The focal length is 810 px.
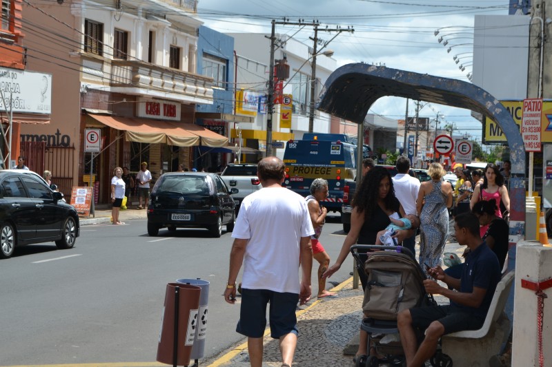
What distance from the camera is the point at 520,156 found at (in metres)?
6.95

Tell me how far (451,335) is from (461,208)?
9070 millimetres

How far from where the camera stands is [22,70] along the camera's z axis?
25562 mm

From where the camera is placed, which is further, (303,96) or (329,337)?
(303,96)

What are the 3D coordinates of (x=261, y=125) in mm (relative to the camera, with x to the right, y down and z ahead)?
(-985, -3846, 53625)

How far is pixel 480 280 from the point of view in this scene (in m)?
6.39

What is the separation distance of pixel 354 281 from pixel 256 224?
227 inches

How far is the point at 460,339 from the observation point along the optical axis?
20.8ft

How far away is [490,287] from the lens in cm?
645

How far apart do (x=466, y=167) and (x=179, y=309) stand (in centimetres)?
4162

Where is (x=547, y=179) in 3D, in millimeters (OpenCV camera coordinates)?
(8085, -123, 24062)

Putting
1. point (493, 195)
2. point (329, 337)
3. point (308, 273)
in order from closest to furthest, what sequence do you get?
point (308, 273) → point (329, 337) → point (493, 195)

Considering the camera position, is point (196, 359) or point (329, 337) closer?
point (196, 359)

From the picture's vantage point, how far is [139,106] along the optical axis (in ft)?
111

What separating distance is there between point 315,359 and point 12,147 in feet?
71.7

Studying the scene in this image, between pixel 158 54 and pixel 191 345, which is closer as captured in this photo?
pixel 191 345

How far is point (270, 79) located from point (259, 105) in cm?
1038

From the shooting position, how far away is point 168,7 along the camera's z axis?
3681cm

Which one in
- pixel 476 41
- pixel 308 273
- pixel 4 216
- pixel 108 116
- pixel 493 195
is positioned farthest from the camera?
pixel 476 41

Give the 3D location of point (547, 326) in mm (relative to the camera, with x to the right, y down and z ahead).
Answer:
(1733, 911, 5156)

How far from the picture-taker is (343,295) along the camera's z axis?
11211 millimetres

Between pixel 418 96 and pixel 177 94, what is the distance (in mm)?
27584

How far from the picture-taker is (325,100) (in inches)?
348
